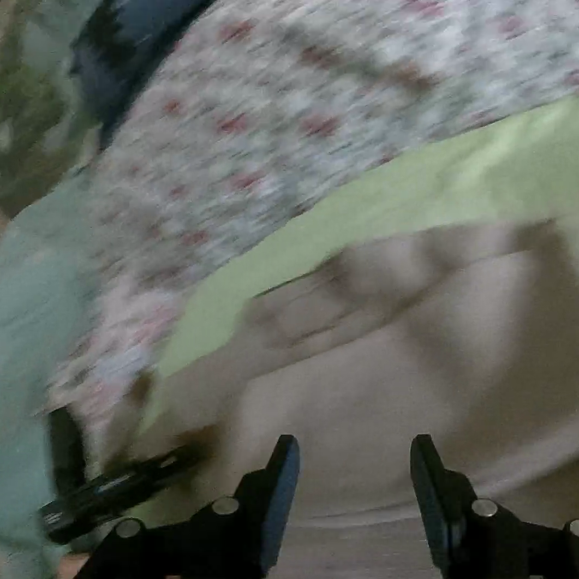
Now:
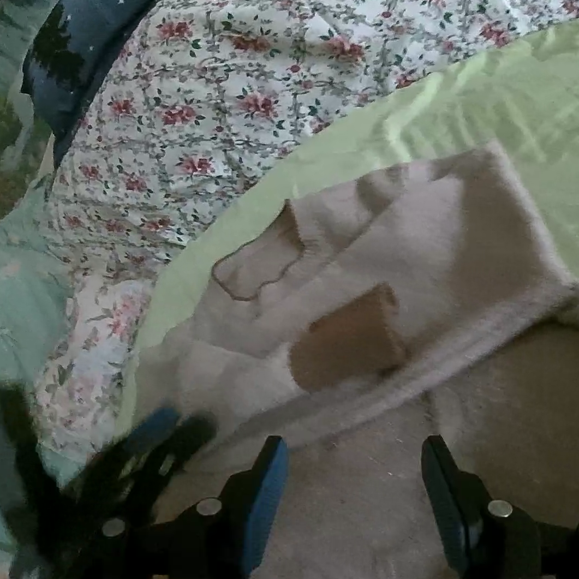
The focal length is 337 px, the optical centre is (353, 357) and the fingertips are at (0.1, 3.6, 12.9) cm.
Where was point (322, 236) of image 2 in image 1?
[378, 291]
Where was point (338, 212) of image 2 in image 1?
[395, 267]
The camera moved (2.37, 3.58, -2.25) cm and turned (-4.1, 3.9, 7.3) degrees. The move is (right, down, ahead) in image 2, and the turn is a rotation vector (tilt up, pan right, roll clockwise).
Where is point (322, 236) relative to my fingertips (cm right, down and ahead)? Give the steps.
In image 1: (378, 291)
Lens distortion: too large to triangulate
Depth by eye ≈ 29.3 cm
Right of the camera ≈ -2.8 cm
Down from the camera ≈ -11.1 cm
From the fingertips = (right, down, depth) - fingertips = (-2.8, -11.1, 29.3) - (0.1, 3.6, 12.9) = (-2.9, -14.7, 16.4) cm
Would the fingertips close on that exact spot? no
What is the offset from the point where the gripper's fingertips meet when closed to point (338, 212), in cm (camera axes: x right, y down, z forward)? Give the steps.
In image 1: (395, 267)
Lens distortion: too large to triangulate
Depth by eye ≈ 27.9 cm
Right of the camera ≈ -1.3 cm
Down from the camera ≈ -12.9 cm
From the fingertips = (right, down, depth) - fingertips = (-1.3, -12.9, 27.9) - (0.1, 3.6, 12.9) = (-1.4, -16.5, 15.0) cm
Would the fingertips close on that exact spot? no
